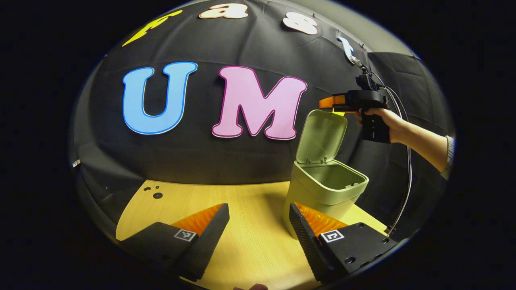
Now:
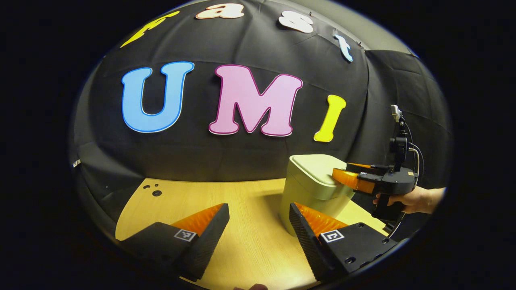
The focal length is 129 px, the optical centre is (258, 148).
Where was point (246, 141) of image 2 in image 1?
[249, 144]
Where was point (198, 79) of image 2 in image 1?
[201, 80]
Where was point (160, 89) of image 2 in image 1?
[162, 90]
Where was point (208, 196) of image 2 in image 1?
[209, 199]
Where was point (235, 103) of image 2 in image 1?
[239, 105]
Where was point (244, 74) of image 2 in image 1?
[248, 76]
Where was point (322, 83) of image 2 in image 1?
[326, 86]
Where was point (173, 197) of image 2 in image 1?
[174, 199]
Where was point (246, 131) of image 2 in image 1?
[249, 135]
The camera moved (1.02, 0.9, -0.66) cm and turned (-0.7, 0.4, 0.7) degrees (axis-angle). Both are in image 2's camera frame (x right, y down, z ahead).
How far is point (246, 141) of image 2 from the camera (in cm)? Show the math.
Match in image 1: (249, 144)
Lens distortion: small
Without the rotation = (249, 144) rotated by (0.7, -0.4, -0.7) degrees = (248, 143)
Shift in x = 248 − 246 = 2 px, too small to triangulate
Depth ≈ 53.5 cm
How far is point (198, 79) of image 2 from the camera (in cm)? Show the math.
Match in image 1: (201, 80)
Lens distortion: too large to triangulate
Depth ≈ 36.2 cm
